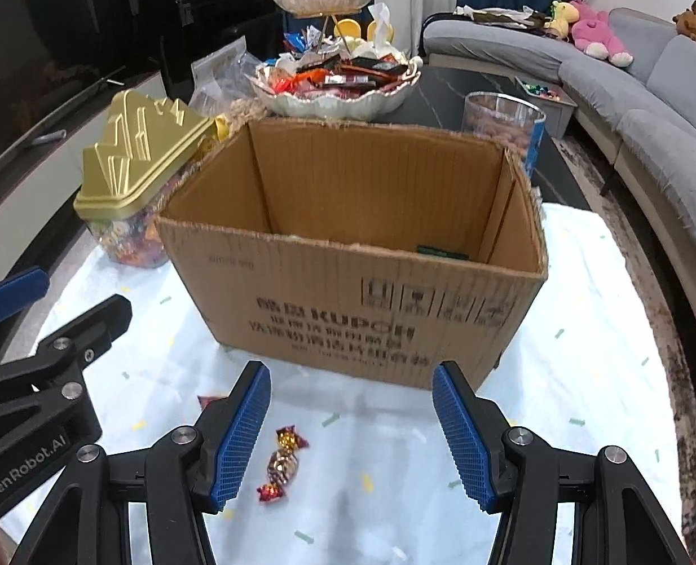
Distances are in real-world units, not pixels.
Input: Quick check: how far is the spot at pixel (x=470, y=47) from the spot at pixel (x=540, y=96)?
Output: About 45.0 centimeters.
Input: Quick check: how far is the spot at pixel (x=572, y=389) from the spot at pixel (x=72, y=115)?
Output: About 182.1 centimeters.
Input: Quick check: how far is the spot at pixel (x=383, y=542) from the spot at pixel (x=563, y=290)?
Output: About 30.1 centimeters.
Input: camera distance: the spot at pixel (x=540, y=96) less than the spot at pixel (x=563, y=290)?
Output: No.
